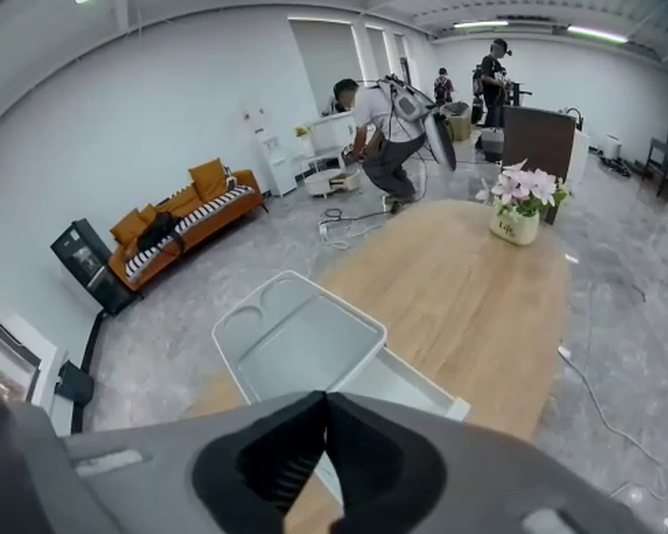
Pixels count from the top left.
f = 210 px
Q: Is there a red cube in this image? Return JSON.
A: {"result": false}
Q: Please report the distance between the lens and point (257, 220). Report lengths in centimetres. Return JSON.
A: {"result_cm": 234}
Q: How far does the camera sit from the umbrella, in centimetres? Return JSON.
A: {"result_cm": null}
